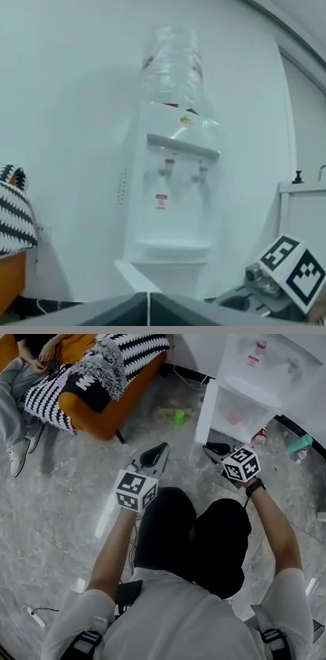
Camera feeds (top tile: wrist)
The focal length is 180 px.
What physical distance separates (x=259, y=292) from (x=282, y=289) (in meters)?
0.04

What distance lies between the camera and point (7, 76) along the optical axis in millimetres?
686

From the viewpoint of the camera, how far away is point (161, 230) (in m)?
0.48

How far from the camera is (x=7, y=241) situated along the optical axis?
320 mm

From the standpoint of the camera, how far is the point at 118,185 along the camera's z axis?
0.75m

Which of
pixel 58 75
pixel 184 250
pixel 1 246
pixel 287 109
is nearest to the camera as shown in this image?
pixel 1 246

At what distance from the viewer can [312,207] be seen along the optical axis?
868 millimetres

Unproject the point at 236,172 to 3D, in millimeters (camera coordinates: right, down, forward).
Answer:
(412, 43, 978)

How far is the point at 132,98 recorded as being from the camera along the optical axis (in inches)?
34.21

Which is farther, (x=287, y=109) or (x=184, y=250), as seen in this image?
(x=287, y=109)

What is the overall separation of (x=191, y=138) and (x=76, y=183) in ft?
1.59

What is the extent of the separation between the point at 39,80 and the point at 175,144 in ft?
2.37

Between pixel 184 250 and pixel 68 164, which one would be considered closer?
pixel 184 250

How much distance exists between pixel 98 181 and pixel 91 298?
513mm

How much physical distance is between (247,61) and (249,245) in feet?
4.27

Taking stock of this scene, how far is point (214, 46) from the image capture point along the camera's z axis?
3.881ft

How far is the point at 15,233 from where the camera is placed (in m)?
0.37

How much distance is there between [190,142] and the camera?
535 mm

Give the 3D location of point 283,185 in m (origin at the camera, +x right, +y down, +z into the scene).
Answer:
(0.789, 0.117, 1.068)

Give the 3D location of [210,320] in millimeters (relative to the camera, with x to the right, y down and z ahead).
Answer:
(23, 67, 59)

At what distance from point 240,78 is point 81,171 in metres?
1.17

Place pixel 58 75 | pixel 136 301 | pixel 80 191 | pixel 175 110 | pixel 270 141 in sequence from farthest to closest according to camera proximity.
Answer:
pixel 270 141, pixel 58 75, pixel 80 191, pixel 175 110, pixel 136 301

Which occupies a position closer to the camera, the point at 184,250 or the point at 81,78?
the point at 184,250
